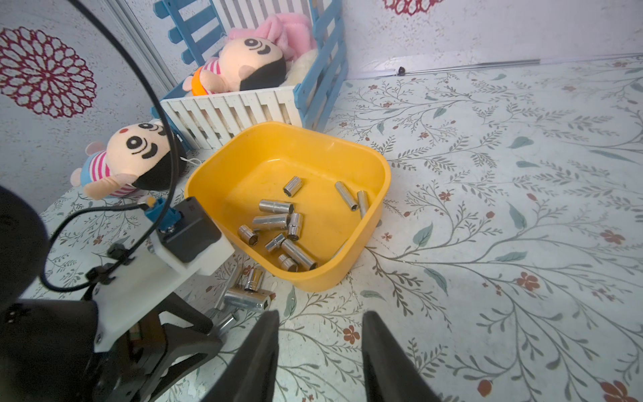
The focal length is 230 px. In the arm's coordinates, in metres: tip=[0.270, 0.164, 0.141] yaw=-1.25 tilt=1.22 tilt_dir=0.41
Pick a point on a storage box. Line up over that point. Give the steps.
Storage box: at (275, 151)
Where the gripper would land: (355, 373)
Offset right in the image ≈ -0.102 m
Offset up in the image ≈ 0.277 m
Image right, in the arm's axes = (cos(yaw), sin(yaw)) = (cos(-1.25), sin(-1.25)) = (0.315, -0.949)
Image up, in the arm's axes = (-sin(yaw), cos(yaw)) = (0.949, 0.315)
Move = offset right * image right + offset up * image up = -0.102 * (0.315, -0.949) + 0.277 * (0.949, 0.315) = (0.231, 0.184) m
Goal = tip + move = (0.270, 0.164) + (0.231, 0.184) = (0.501, 0.348) m
Distance to move = sqrt(0.231^2 + 0.184^2) = 0.295 m
Lined up before the move (within 0.02 m)? 0.295 >= 0.02, so no
